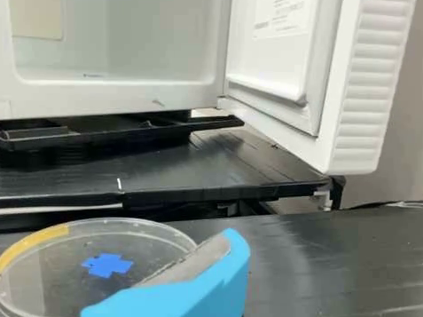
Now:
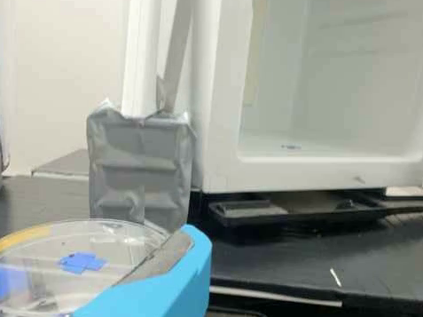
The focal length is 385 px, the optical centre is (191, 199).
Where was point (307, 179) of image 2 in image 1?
[104, 103]
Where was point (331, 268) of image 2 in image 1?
[118, 178]
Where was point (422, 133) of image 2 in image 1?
[210, 57]
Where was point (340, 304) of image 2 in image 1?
[121, 204]
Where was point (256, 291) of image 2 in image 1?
[39, 207]
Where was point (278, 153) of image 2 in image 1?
[73, 78]
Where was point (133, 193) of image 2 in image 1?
out of view
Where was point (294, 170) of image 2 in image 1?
[88, 93]
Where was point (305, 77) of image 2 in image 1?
[112, 9]
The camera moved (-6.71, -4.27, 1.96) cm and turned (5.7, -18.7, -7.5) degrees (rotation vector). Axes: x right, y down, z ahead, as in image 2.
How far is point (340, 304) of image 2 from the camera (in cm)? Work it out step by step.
Match in image 1: (121, 204)
Lens distortion: small
Without the rotation = (121, 204) rotated by (-5.7, 18.7, 7.5) degrees = (245, 242)
Disparity in x = 245 - 340 = -95 px
Pixels from centre = 245 - 191 = 54 px
Depth = (focal length * move right - pixels from centre * move ahead) / disparity = (385 * (-6.71) - 54 * 1.96) / (-95) = (-2583.35 - 105.84) / (-95) = -2689.19 / (-95) = 28.3 cm
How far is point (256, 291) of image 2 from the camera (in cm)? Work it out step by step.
Match in image 1: (39, 207)
Lens distortion: small
Without the rotation = (39, 207) rotated by (-5.7, 18.7, 7.5) degrees = (169, 233)
Disparity in x = 169 - 256 = -87 px
Pixels from centre = 169 - 191 = -22 px
Depth = (focal length * move right - pixels from centre * move ahead) / disparity = (385 * (-6.71) - (-22) * 1.96) / (-87) = (-2583.35 - (-43.12)) / (-87) = -2540.23 / (-87) = 29.2 cm
